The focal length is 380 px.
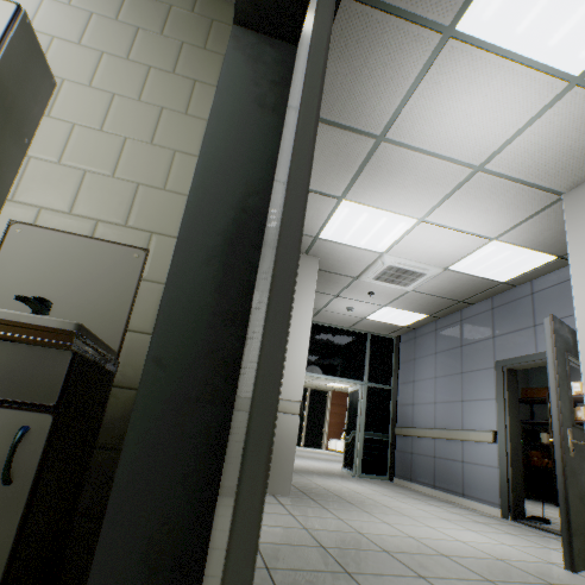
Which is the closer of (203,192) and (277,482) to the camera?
(203,192)

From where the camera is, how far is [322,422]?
843 inches

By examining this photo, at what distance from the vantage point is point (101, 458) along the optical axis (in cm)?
157

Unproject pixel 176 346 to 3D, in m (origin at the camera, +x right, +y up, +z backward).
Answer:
(-0.30, -0.14, -1.00)

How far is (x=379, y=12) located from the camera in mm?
2413

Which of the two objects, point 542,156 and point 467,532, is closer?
point 542,156

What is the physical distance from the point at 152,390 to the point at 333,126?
118 inches

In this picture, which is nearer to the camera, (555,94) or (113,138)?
(113,138)

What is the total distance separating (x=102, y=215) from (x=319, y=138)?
2.23 meters

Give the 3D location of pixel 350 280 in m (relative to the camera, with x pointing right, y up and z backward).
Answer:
(0.99, 0.20, -6.43)

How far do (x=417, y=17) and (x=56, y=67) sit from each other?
6.99 feet

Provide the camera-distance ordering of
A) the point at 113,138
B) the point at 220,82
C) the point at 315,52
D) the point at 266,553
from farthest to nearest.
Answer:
the point at 266,553 > the point at 113,138 > the point at 220,82 > the point at 315,52

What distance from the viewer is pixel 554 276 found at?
514 cm

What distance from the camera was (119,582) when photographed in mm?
820

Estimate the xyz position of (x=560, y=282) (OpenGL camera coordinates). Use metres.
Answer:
(3.62, 0.13, -5.02)

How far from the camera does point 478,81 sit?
108 inches

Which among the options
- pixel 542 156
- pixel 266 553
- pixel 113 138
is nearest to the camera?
pixel 113 138

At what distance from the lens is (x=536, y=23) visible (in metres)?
2.33

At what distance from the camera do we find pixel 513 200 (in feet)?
12.8

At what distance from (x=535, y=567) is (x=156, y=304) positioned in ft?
11.3

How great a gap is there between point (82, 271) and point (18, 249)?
28 centimetres

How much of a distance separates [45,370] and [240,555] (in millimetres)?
840

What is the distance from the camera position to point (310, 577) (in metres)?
2.11
